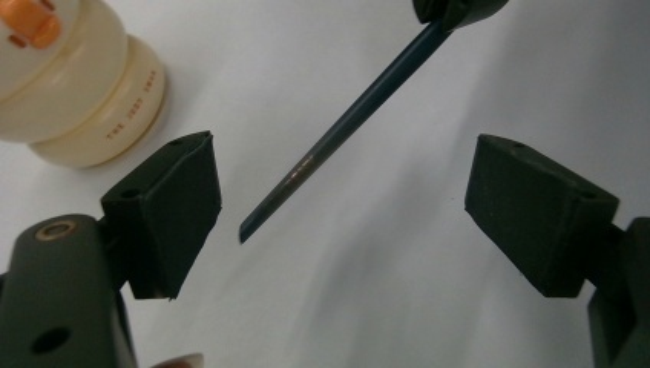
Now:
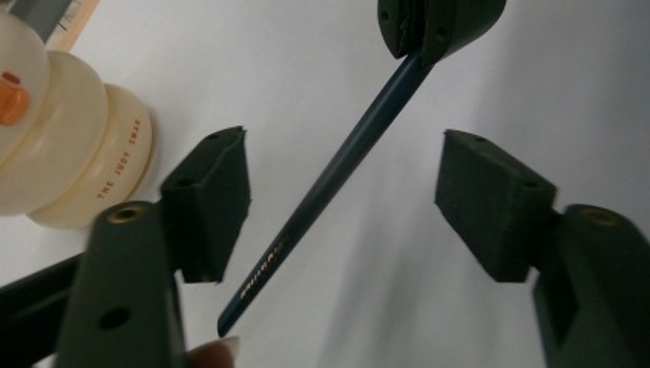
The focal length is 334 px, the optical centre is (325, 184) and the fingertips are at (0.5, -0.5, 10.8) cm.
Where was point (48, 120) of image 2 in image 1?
[73, 52]
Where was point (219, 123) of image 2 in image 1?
[231, 87]
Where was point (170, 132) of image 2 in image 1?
[182, 89]
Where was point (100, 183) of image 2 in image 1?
[111, 124]
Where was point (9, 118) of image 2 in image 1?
[40, 42]
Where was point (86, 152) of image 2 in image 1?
[103, 91]
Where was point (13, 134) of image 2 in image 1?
[40, 57]
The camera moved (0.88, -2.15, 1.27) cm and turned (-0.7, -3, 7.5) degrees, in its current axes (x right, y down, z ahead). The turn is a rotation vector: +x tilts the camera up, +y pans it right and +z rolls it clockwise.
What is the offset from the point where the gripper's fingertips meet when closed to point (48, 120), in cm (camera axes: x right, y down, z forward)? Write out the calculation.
Match in image 1: (73, 52)
Lens distortion: small
Without the rotation = (73, 52) rotated by (0.7, 3, -7.5) degrees = (84, 84)
Shift in x = 84 - 48 = 36 px
Pixels from centre = 84 - 325 = -241 px
Depth = (focal length × move right - pixels from centre × move ahead) / shift = (334 × 0.88 - (-241) × 1.27) / 36 = (293.92 - (-306.07)) / 36 = 599.99 / 36 = 16.7 cm
Right of the camera ≈ -14.0 cm
Down from the camera ≈ -3.2 cm
From the fingertips = (right, down, depth) - fingertips = (-14.0, -3.2, 16.7) - (0.5, -0.5, 10.8) = (-14.5, -2.7, 5.9) cm
Between the fingers? no
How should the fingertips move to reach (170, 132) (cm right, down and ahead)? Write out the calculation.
Match in image 1: (182, 89)
Lens distortion: small
Without the rotation = (182, 89) rotated by (0.7, 3, -7.5) degrees = (191, 105)
Shift in y = 105 - 132 = -27 px
Pixels from centre = 105 - 184 = -79 px
Depth = (focal length × move down - pixels from centre × move ahead) / shift = (334 × (-2.15) - (-79) × 1.27) / (-27) = (-718.1 - (-100.33)) / (-27) = -617.77 / (-27) = 22.9 cm
Right of the camera = (x - centre x) × depth / focal length = (170 - 325) × 22.9 / 334 = -10.6 cm
Down from the camera = (y - centre y) × depth / focal length = (132 - 184) × 22.9 / 334 = -3.6 cm
From the fingertips = (right, down, depth) - fingertips = (-10.6, -3.6, 22.9) - (0.5, -0.5, 10.8) = (-11.1, -3.1, 12.1) cm
Between the fingers? no
